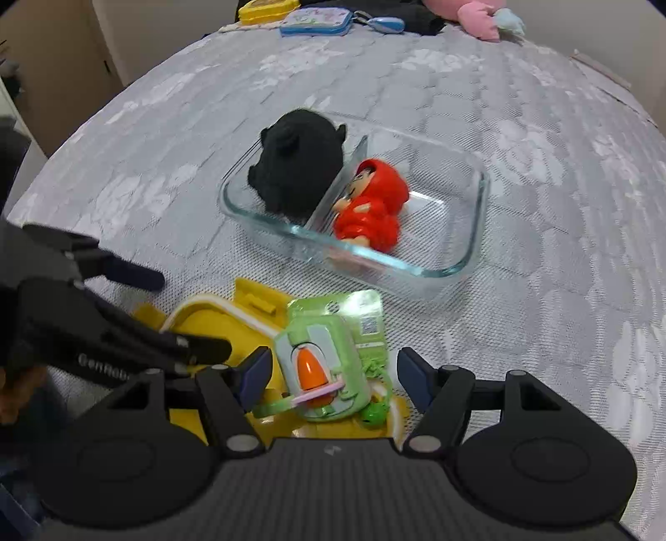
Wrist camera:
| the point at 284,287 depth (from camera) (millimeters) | 237 |
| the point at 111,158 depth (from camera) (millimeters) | 333 |
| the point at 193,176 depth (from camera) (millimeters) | 297 |
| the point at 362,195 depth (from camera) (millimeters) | 225 |
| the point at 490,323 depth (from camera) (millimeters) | 214 |
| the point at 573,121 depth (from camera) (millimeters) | 372 |
